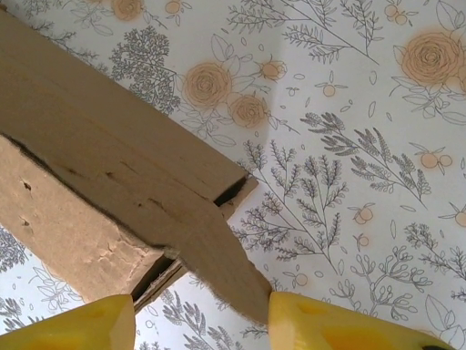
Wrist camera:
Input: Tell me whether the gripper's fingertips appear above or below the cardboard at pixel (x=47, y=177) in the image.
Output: below
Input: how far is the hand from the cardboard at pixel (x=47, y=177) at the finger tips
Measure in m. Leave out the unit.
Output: 0.073
